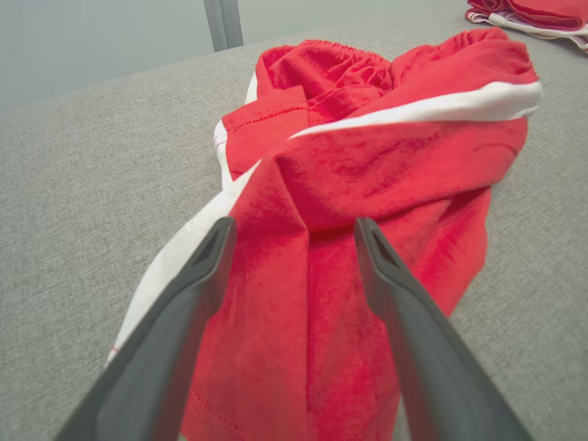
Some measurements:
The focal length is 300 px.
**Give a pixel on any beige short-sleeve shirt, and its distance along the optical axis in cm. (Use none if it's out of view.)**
none

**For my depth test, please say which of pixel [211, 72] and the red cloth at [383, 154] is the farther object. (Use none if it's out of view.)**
Pixel [211, 72].

